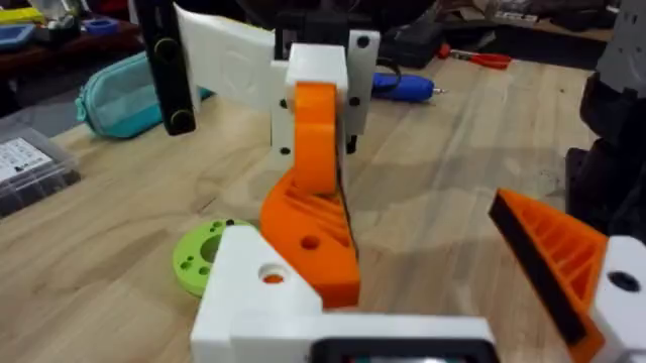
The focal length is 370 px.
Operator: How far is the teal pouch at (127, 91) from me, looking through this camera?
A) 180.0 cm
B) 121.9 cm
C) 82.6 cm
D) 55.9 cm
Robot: D)
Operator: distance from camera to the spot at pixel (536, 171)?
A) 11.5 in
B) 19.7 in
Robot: B)
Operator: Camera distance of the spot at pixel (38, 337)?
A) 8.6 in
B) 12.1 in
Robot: B)
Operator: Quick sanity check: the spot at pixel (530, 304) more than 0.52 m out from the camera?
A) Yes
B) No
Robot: B)
